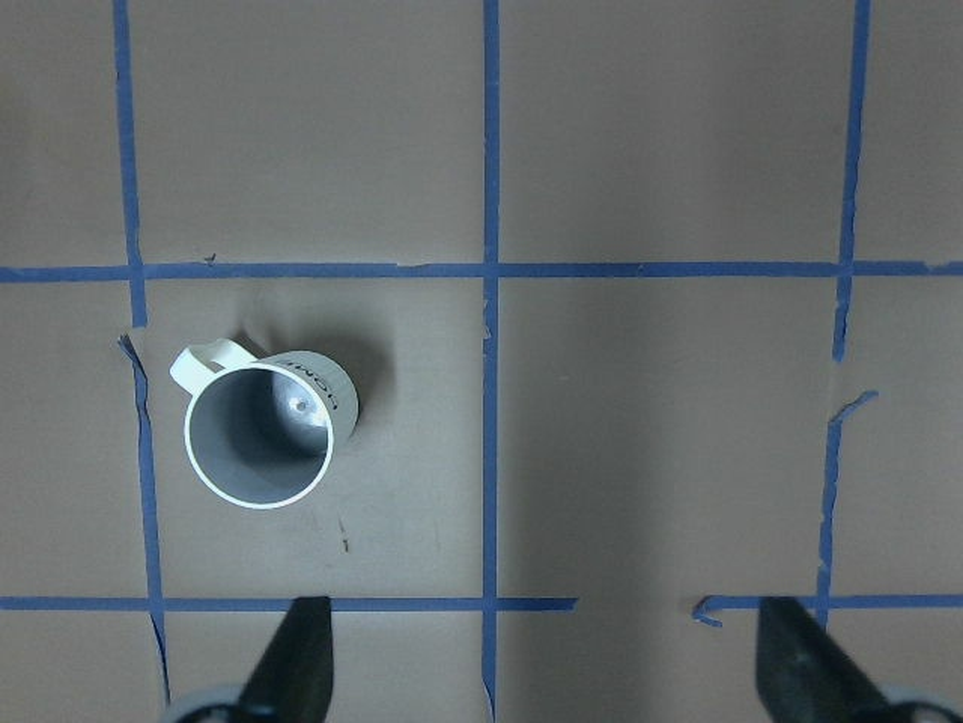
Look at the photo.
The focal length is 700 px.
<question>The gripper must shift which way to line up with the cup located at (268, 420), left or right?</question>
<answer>Left</answer>
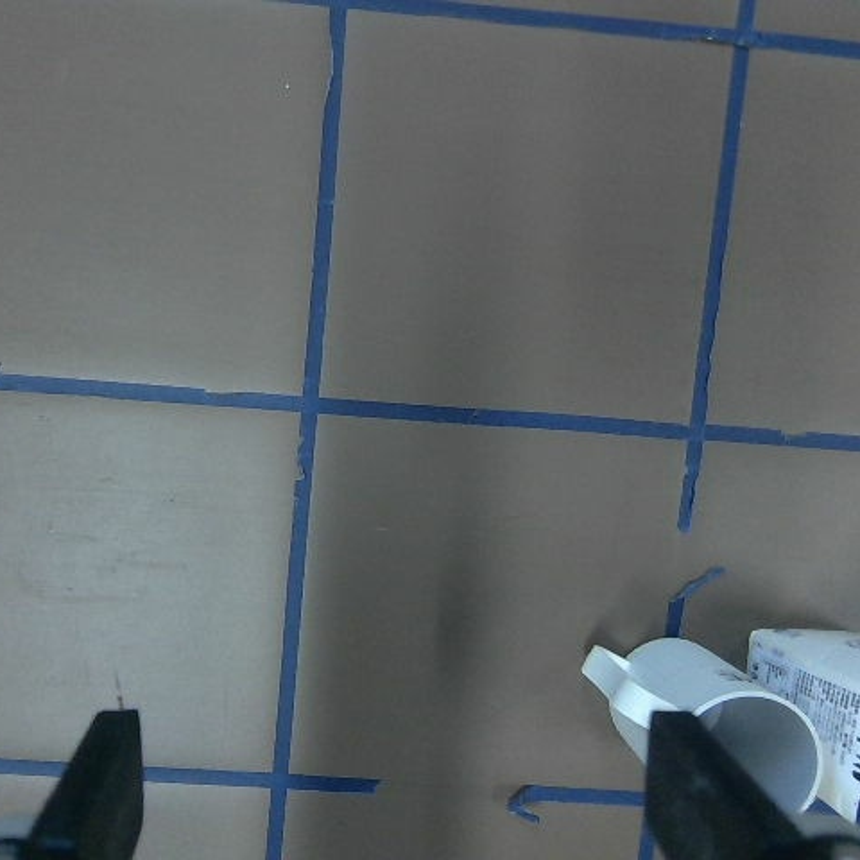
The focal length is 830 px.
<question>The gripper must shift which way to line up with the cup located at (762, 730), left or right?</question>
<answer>Right</answer>
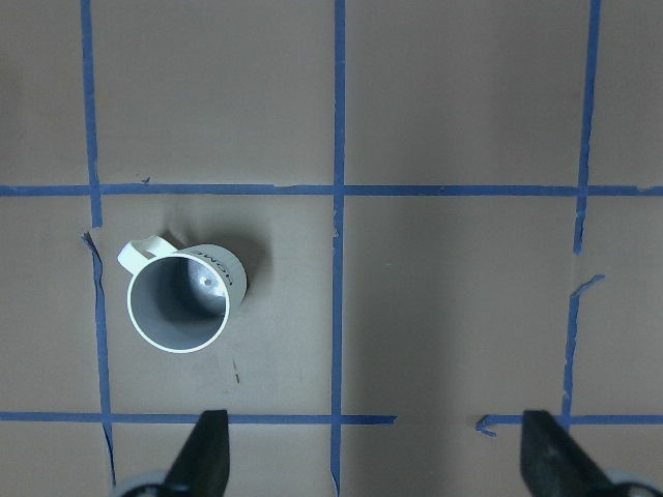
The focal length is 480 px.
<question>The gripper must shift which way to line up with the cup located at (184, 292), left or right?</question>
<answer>Left</answer>
